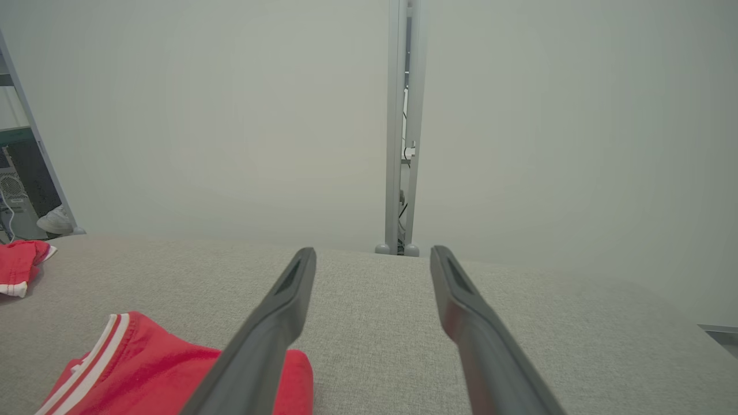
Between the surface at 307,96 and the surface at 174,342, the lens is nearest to the surface at 174,342.
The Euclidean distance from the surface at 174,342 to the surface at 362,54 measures 58.6 cm.
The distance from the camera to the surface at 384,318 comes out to 29.4 cm.
